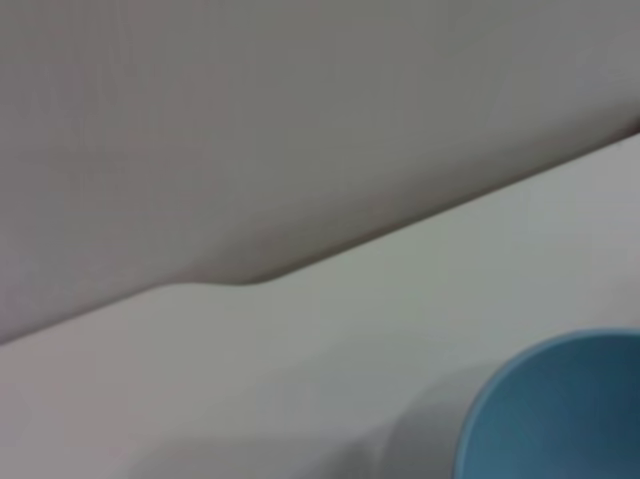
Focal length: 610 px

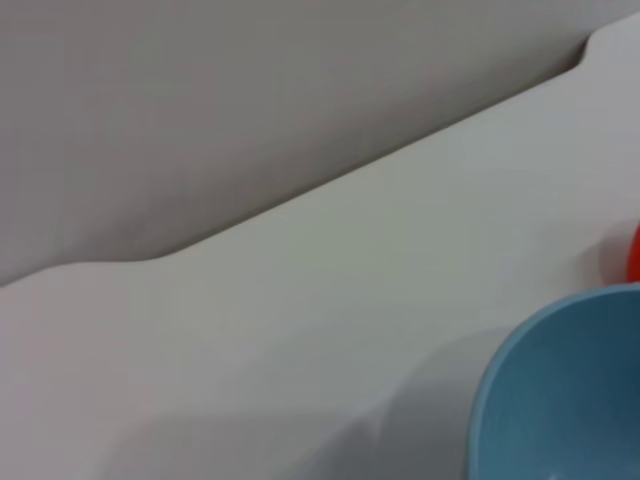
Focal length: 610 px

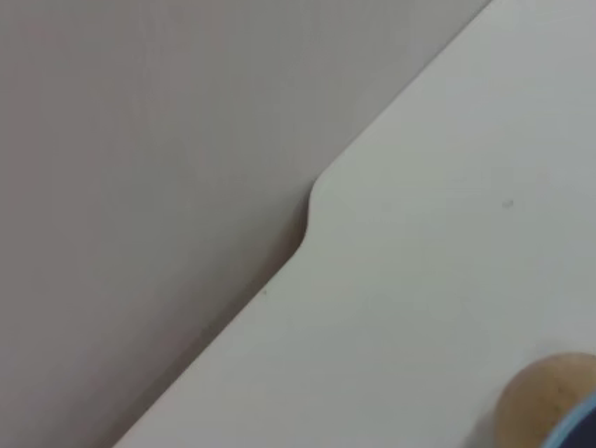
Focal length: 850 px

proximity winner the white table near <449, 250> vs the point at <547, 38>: the white table near <449, 250>
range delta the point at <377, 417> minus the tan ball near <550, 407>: 5 cm
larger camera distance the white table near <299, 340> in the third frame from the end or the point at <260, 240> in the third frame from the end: the point at <260, 240> in the third frame from the end
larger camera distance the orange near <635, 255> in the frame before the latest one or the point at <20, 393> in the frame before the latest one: the orange near <635, 255> in the frame before the latest one
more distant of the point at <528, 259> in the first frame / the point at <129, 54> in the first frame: the point at <528, 259> in the first frame
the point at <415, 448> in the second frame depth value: 24 cm
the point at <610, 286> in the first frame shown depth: 33 cm
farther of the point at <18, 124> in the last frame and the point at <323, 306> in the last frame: the point at <323, 306> in the last frame
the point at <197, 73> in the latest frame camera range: 36 cm
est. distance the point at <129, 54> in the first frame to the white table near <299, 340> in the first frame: 15 cm
